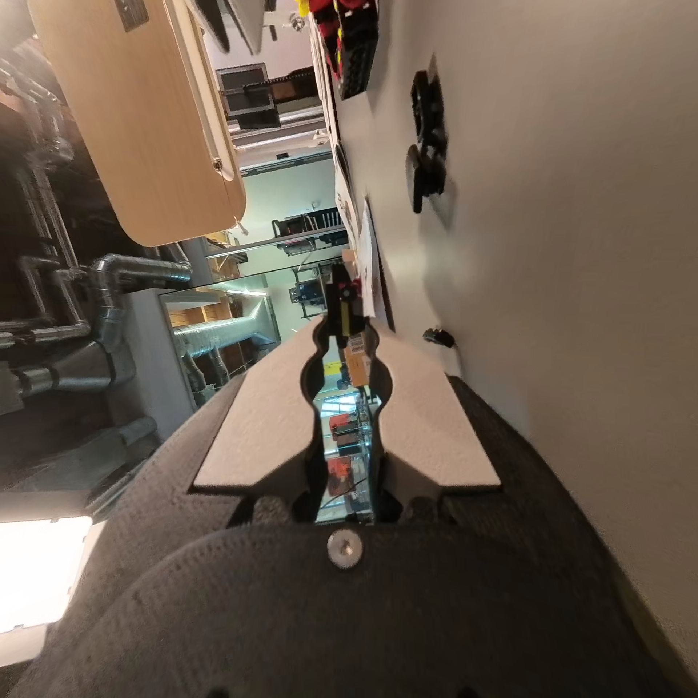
What is the direct line distance between the surface at column 71, row 275 and the grey table at column 566, row 264 in feet? Number only.
10.7
What is the direct line distance between the surface at column 200, row 333 and the surface at column 96, row 144 in feet? Number only.
13.3
What is the direct line distance between the surface at column 108, row 230 and the surface at column 461, row 209 in feet? Number only.
13.4
What is the direct line distance between the surface at column 258, row 409 and the surface at column 289, row 136 in feet? Number only.
14.8
camera distance: the surface at column 461, row 209 less than the grey table at column 566, row 264?
No
